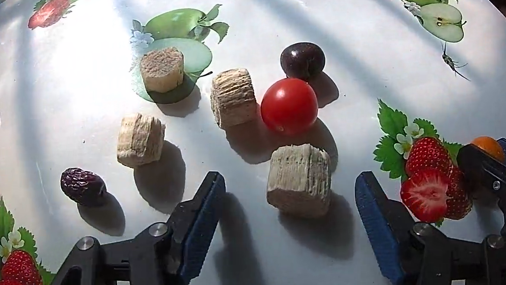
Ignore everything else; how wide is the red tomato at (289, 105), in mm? 28 millimetres
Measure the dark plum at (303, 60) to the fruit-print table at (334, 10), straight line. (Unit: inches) 3.6 inches
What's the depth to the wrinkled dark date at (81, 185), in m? 0.091 metres
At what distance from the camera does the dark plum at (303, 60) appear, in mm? 152 millimetres
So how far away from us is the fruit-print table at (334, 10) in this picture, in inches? 8.5 inches
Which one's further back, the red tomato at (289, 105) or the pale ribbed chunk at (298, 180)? the red tomato
